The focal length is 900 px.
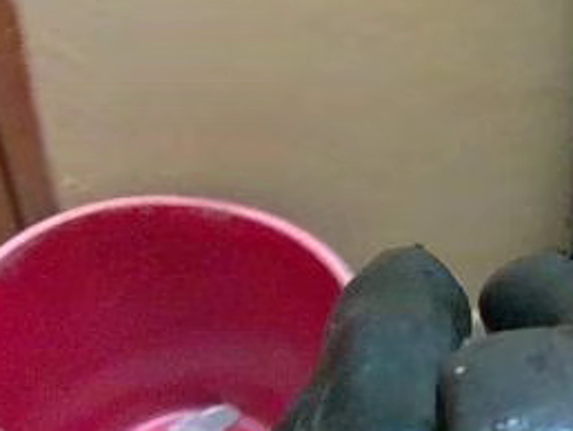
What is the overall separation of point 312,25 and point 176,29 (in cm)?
9.8

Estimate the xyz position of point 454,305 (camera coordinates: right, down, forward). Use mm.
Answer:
(15, 8, 81)

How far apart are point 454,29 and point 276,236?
214 millimetres

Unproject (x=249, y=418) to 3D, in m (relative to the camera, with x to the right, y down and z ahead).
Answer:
(-0.033, 0.198, 0.887)

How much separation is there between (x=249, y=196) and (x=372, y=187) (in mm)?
106

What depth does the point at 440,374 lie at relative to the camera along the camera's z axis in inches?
2.57

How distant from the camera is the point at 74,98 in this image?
2.367ft

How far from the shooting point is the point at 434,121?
738 mm

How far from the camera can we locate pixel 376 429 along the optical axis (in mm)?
63

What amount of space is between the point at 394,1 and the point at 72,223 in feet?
1.007

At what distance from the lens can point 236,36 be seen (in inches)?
26.81

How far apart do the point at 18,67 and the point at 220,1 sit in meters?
0.161

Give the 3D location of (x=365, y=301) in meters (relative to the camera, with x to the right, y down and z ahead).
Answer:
(0.007, 0.008, 0.081)

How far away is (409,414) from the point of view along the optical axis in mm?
64

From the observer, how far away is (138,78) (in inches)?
27.87

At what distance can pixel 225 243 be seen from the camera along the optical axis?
763 millimetres

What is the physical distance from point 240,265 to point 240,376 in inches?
5.65

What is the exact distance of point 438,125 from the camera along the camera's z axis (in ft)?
2.433
